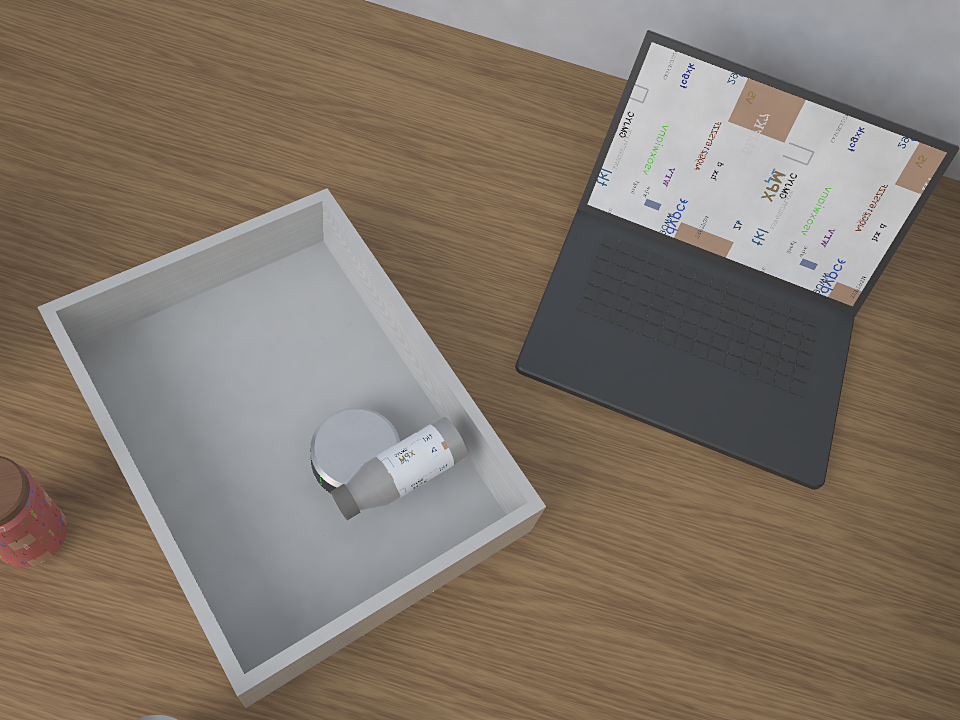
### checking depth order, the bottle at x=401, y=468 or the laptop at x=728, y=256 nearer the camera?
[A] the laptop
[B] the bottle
[B] the bottle

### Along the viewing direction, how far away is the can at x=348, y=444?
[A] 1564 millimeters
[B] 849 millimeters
[B] 849 millimeters

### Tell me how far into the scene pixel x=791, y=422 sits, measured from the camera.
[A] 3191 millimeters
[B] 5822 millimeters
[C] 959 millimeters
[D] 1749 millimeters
[C] 959 millimeters

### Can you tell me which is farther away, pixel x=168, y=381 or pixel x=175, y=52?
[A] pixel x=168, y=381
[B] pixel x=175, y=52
[B] pixel x=175, y=52

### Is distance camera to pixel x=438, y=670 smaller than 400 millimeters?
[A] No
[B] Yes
[A] No

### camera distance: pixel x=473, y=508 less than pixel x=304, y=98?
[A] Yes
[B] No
[A] Yes

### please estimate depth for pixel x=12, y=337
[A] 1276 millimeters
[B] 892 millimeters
[B] 892 millimeters

